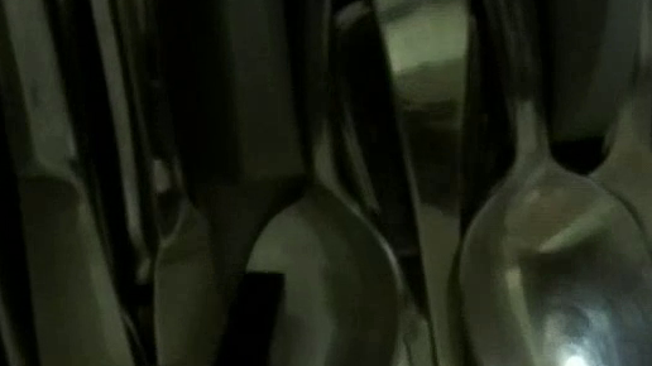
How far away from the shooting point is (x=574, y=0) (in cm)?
17.0

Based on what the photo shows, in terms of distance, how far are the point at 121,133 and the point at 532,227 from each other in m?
0.081

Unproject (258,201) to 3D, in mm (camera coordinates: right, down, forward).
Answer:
(-14, 4, 188)

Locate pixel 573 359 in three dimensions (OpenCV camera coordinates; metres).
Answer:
(0.047, 0.034, 0.175)

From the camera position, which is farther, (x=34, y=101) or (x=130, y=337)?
(x=130, y=337)

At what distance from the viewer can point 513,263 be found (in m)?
0.178

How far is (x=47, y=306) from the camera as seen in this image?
18.5cm

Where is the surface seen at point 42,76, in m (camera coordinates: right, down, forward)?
(-0.050, -0.019, 0.166)

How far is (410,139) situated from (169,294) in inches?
2.27

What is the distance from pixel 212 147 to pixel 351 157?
0.027 m

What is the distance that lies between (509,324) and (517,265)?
0.012 m

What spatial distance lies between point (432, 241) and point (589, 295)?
32 millimetres

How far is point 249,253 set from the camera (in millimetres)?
190

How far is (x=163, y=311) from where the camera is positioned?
0.189 metres

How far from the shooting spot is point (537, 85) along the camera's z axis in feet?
0.580

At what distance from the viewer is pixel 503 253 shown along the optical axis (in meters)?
0.179

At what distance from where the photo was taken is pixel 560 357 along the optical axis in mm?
175

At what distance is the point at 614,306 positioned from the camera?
0.178 meters

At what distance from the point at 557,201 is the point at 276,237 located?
0.185ft
